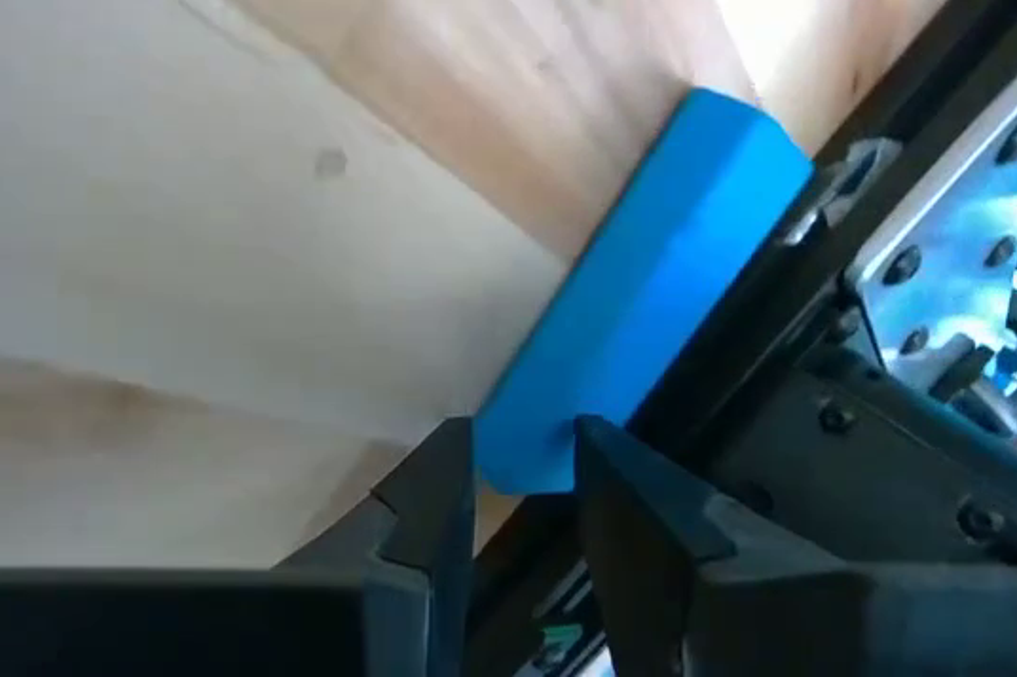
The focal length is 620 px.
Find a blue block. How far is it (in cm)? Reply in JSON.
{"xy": [723, 171], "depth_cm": 9.8}
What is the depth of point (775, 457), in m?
0.115
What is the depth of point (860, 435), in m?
0.111
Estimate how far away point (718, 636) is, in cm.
5.6
